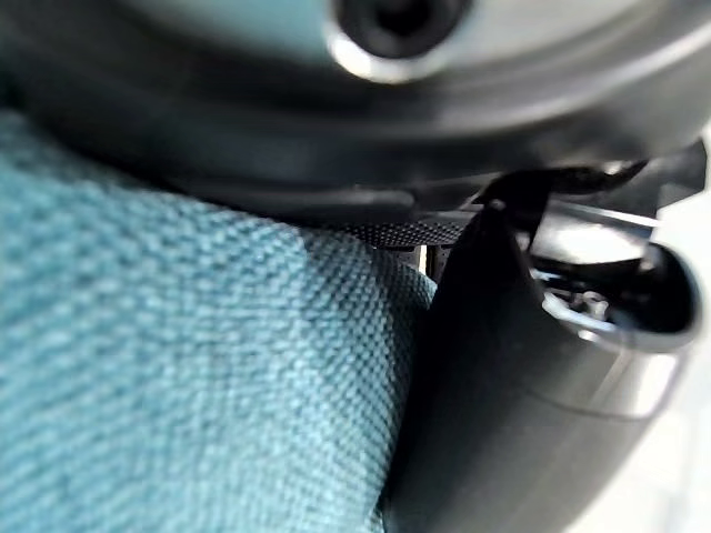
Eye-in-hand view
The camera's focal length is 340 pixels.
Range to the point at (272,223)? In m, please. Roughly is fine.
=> 0.07
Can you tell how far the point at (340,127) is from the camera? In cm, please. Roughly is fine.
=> 5
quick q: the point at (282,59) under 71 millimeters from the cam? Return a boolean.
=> true
